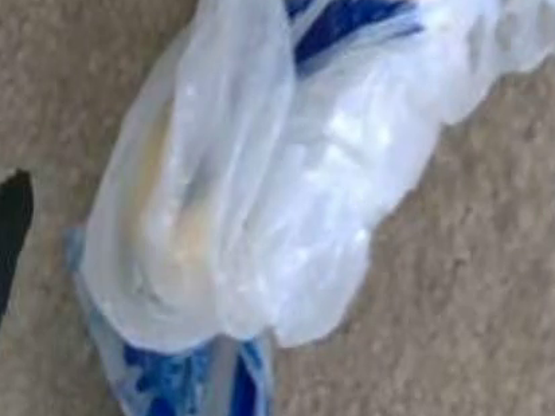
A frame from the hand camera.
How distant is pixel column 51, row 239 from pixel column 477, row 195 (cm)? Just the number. 11.4
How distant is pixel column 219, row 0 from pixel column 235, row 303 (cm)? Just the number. 4.3
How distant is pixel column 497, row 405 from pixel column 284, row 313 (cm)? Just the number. 9.8
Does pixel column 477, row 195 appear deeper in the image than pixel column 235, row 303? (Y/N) Y
